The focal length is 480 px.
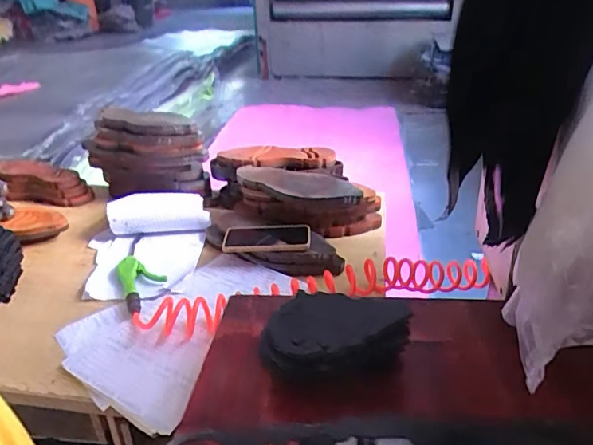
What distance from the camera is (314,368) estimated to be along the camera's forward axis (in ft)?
1.655

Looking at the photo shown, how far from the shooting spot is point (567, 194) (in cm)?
34.4

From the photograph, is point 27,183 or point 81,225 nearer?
point 81,225

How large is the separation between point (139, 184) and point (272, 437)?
32.54 inches

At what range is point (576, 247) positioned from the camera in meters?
0.336

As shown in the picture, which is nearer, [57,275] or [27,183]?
[57,275]

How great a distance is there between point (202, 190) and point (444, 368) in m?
0.725

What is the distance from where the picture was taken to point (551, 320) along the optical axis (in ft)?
1.199

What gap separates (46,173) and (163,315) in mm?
631

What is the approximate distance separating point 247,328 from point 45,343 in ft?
1.177

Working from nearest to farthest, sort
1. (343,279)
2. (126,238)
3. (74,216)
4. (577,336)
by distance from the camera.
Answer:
1. (577,336)
2. (343,279)
3. (126,238)
4. (74,216)

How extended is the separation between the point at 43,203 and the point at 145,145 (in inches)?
14.14

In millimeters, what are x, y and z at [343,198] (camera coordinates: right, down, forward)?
(89, -47, 911)

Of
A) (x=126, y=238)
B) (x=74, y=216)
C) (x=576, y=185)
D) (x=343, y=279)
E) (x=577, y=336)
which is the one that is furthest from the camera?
(x=74, y=216)

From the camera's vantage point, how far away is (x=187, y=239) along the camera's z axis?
3.243 feet

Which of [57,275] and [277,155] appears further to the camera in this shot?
[277,155]

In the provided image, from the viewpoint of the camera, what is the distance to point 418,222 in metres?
2.466

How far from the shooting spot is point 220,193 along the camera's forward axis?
1.147 metres

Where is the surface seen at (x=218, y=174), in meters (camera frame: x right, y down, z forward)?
(-0.183, -0.114, 1.121)

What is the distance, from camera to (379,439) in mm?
407

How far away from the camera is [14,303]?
84.6 centimetres

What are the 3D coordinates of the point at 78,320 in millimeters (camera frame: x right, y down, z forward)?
(-362, 162, 790)

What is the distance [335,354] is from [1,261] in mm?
665
